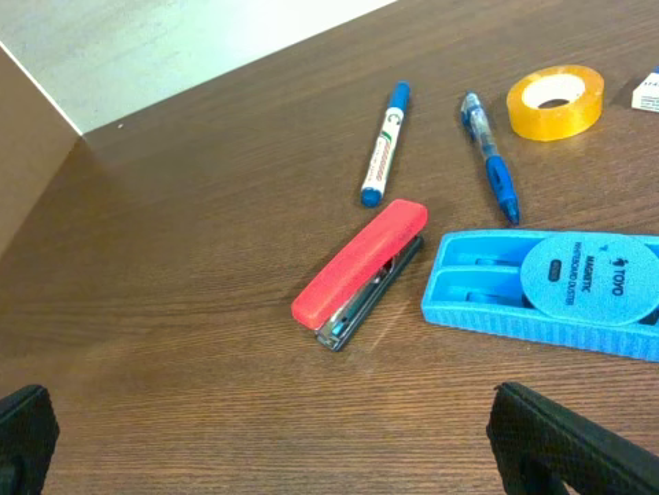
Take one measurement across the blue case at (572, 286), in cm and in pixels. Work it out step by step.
True size ≈ 5.4 cm
Edge pixels: (568, 346), (576, 233)
Apparent size = √((576 - 568)² + (346 - 233)²) = 113 px
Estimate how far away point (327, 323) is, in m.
0.248
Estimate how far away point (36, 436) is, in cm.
8.8
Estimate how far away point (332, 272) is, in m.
0.247
